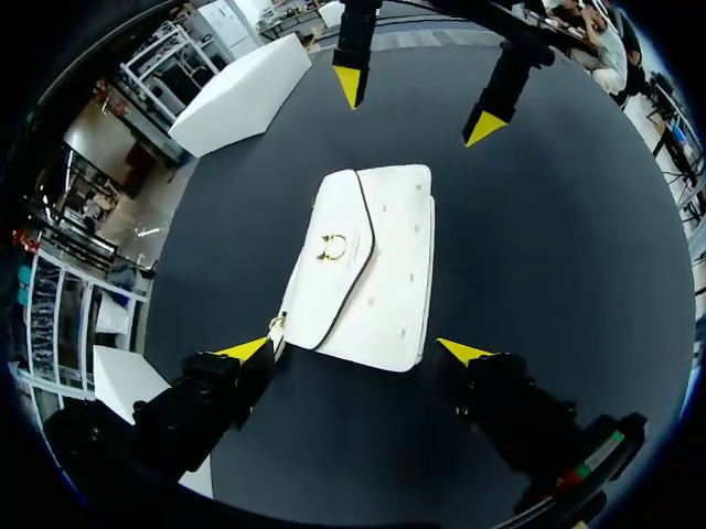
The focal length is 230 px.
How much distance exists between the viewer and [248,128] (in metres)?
0.449

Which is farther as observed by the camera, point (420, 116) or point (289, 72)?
point (289, 72)

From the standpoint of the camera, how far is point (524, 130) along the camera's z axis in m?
0.264

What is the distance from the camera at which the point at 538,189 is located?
23.2cm

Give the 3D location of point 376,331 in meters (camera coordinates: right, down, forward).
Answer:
(0.020, 0.057, 0.188)

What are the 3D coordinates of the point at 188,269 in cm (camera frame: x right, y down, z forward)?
(-32.4, 1.3, 37.9)

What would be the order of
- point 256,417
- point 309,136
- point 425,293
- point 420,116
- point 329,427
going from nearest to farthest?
point 425,293 < point 329,427 < point 256,417 < point 420,116 < point 309,136

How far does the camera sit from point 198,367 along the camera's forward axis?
0.214 feet

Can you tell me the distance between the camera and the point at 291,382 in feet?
0.812

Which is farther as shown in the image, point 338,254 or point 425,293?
point 338,254

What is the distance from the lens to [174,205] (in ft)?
7.391

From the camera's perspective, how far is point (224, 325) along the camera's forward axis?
0.305m

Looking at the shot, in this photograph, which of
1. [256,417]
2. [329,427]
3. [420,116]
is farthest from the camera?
[420,116]

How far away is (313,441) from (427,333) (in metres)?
0.185

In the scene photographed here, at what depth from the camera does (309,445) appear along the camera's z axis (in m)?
0.212

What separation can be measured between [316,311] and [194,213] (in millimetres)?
430

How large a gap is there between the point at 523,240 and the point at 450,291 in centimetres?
11.3

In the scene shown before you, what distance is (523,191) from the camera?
0.238 metres

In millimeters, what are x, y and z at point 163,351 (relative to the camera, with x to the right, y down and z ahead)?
(-382, 178, 332)

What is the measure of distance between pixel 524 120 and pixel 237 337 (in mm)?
589

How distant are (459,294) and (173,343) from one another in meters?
0.480

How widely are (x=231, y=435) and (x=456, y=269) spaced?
0.384m

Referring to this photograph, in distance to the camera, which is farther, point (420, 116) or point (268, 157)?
point (268, 157)
